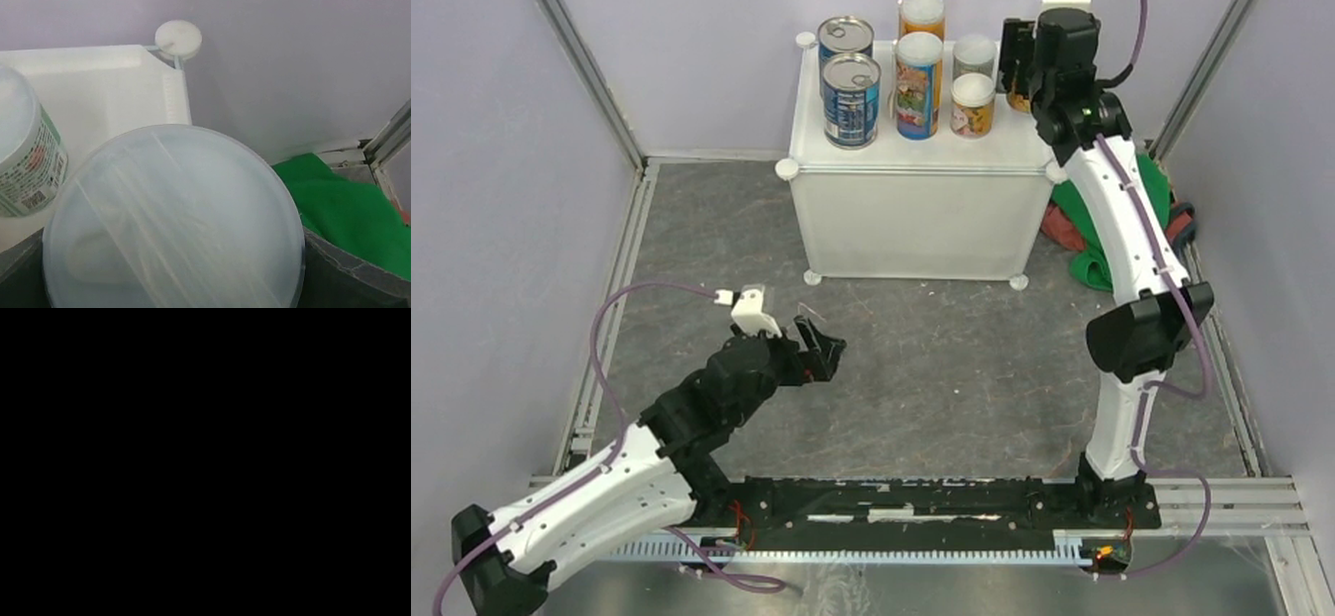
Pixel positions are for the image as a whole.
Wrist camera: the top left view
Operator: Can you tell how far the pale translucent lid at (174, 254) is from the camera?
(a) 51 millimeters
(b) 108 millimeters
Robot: (b) 108 millimeters
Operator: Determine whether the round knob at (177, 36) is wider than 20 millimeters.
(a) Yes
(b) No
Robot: (a) Yes
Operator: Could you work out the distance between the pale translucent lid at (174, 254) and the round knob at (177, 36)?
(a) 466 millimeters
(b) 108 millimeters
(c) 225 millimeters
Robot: (c) 225 millimeters
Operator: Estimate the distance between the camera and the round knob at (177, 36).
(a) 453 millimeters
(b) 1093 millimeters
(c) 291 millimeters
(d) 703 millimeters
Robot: (c) 291 millimeters
